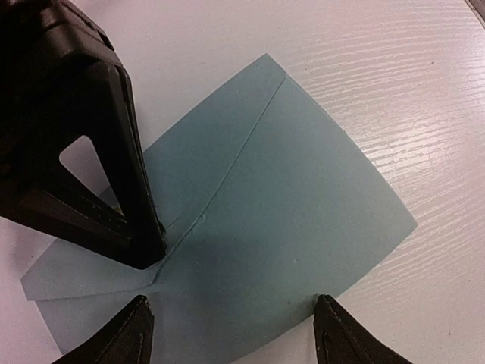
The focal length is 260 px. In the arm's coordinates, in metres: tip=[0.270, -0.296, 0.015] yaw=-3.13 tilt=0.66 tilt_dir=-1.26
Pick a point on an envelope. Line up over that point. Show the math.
Envelope: pixel (278, 214)
Where the gripper would land: (241, 301)
Gap right in the image ≈ 0.015 m
Gap up in the image ≈ 0.040 m
Image right, in the arm's axes = (cos(yaw), sin(yaw)) = (cos(-3.13), sin(-3.13)) = (-1.000, -0.012)
Image up, in the arm's axes = (-sin(yaw), cos(yaw)) = (0.012, -1.000)
Move = gap right · image right + gap up · image up = 0.015 · (-1.000, -0.012) + 0.040 · (0.012, -1.000) = (-0.015, -0.040) m
Target = tip + move = (0.270, -0.296) + (-0.015, -0.040) = (0.255, -0.336) m
Length of the move = √((-0.015)² + (-0.040)²) = 0.043 m
Already lined up (within 0.02 m)? 0.043 ≥ 0.02, so no
